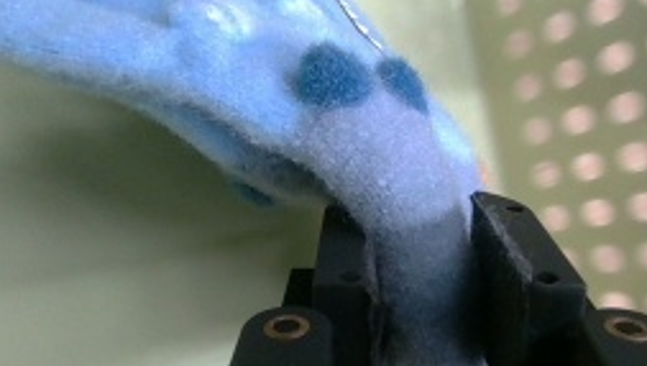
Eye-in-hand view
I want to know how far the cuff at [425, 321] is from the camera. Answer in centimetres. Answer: 8.5 centimetres
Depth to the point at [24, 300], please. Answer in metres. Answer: 0.121 metres
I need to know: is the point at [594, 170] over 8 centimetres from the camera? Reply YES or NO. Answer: YES
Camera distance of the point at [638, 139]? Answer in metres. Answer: 0.155 metres
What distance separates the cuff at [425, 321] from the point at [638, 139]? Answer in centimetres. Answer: 10.9 centimetres
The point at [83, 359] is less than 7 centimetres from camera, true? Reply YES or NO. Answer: NO
